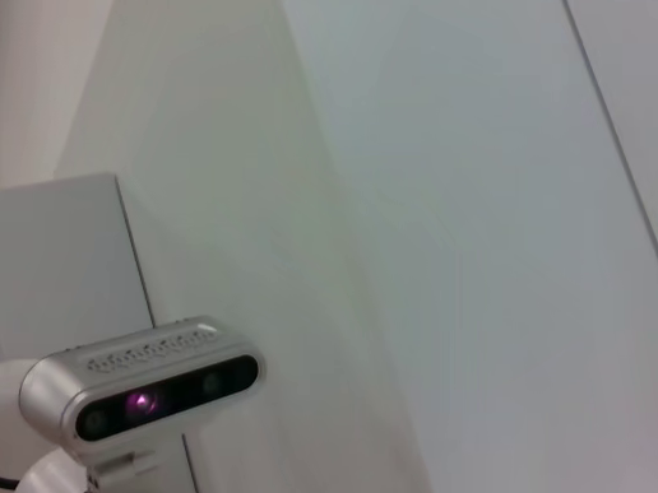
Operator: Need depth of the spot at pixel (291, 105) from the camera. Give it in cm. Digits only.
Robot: 119.8
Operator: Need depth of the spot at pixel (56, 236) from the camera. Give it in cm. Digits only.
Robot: 204.5
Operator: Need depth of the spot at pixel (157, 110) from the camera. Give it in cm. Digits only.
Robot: 173.1
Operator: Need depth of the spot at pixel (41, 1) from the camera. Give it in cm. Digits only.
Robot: 248.1
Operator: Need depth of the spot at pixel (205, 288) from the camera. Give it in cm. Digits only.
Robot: 168.6
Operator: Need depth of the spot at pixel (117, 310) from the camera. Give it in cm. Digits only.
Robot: 205.4
